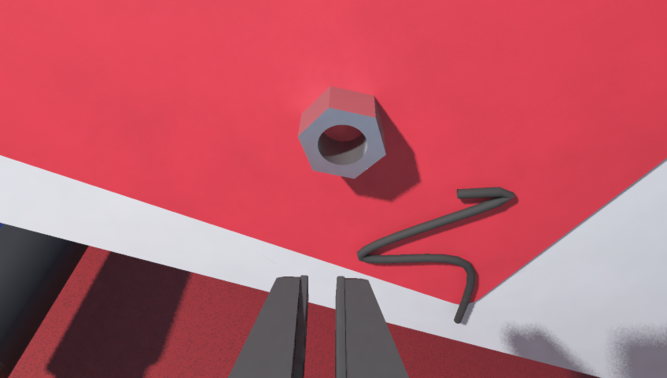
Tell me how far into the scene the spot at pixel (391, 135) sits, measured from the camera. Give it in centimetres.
Roughly 22.1 centimetres.
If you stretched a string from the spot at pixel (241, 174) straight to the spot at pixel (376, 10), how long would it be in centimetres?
Roughly 11.9 centimetres.
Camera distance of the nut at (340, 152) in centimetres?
Roughly 21.7 centimetres.
